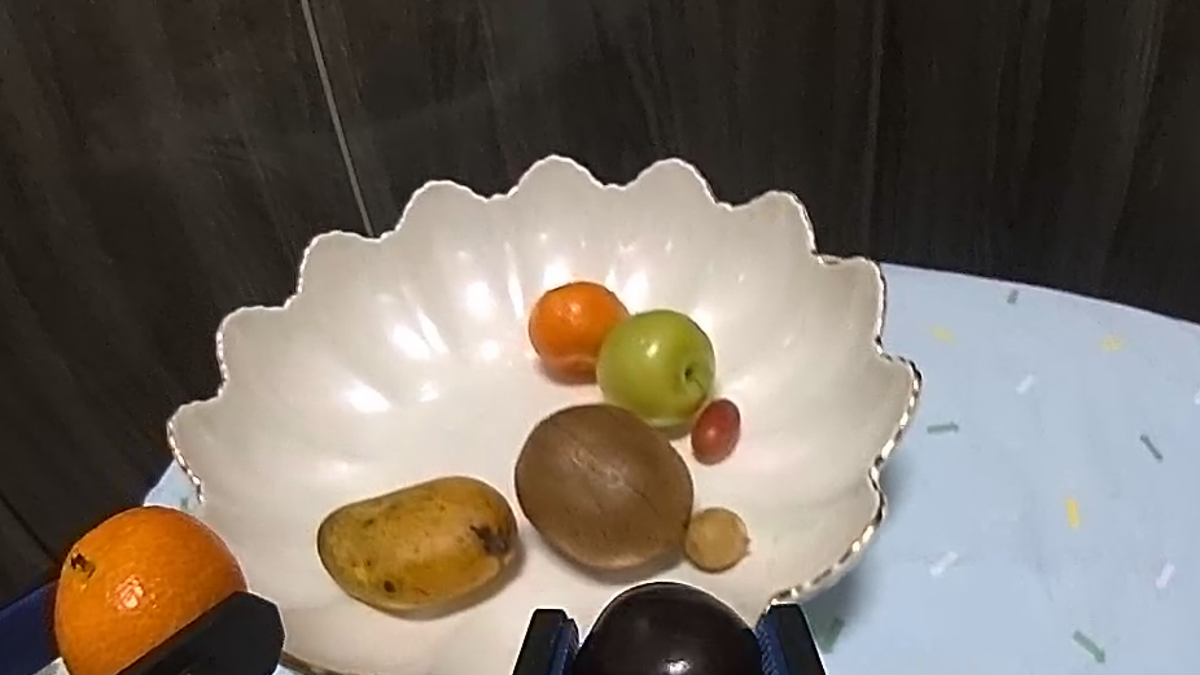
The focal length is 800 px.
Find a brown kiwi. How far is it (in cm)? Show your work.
Location: (601, 485)
Edges: (538, 424), (674, 560)
Apparent span = √((674 − 538)² + (560 − 424)²) = 192 px
True span ≈ 6.7 cm
Distance from the camera = focal length × true span ÷ apparent span = 800 × 6.7 ÷ 192 = 27.9 cm
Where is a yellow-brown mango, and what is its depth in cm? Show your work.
Location: (417, 543)
Edges: (403, 489), (440, 615)
Apparent span = √((440 − 403)² + (615 − 489)²) = 131 px
True span ≈ 4.6 cm
Distance from the camera = focal length × true span ÷ apparent span = 800 × 4.6 ÷ 131 = 28.1 cm
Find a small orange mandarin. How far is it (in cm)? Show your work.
Location: (576, 329)
Edges: (546, 371), (594, 283)
Apparent span = √((594 − 546)² + (371 − 283)²) = 100 px
True span ≈ 4.4 cm
Distance from the camera = focal length × true span ÷ apparent span = 800 × 4.4 ÷ 100 = 35.2 cm
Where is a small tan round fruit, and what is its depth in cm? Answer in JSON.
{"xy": [718, 537], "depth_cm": 27.7}
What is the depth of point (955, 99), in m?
0.560
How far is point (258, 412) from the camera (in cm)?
31.0
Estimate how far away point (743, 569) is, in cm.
28.1
